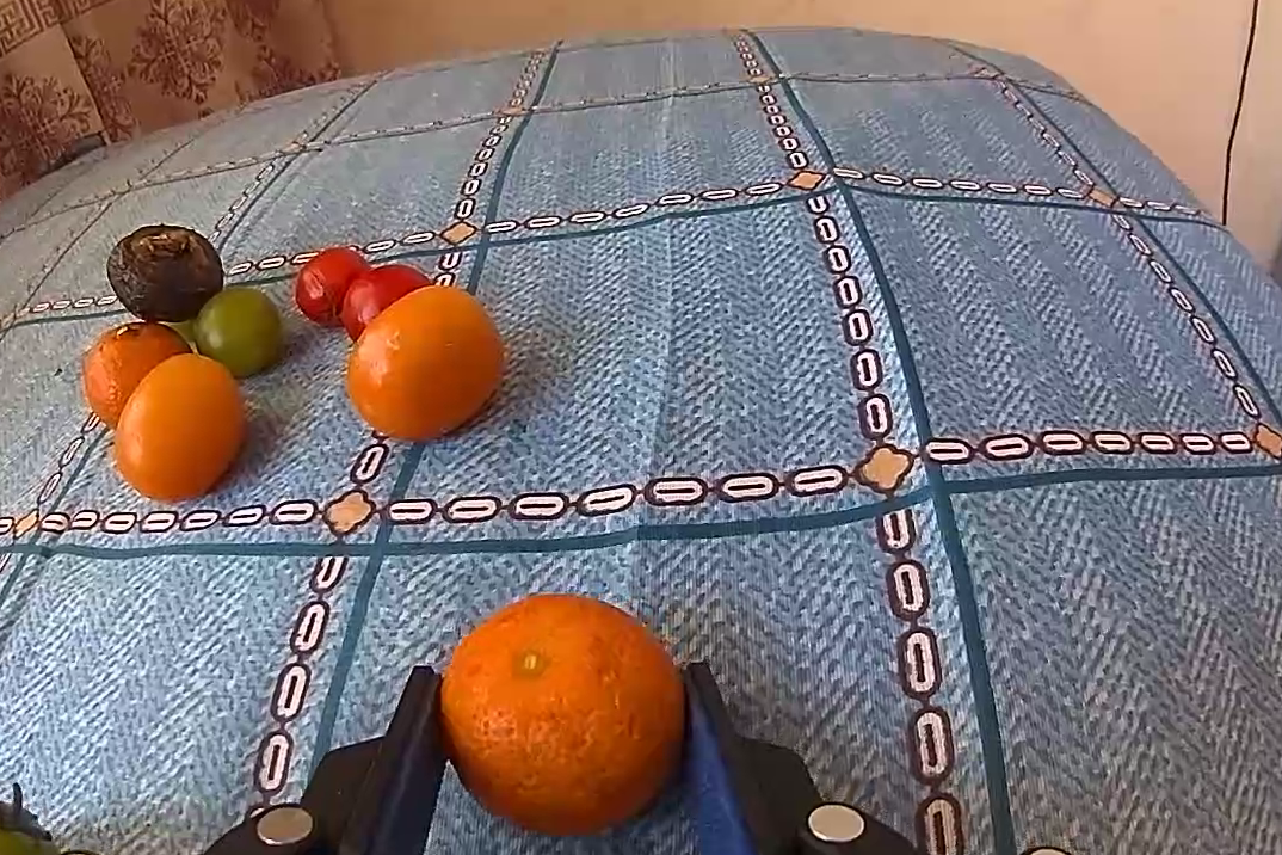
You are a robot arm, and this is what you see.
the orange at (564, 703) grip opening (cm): 3.7
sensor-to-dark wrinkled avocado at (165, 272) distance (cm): 20.3
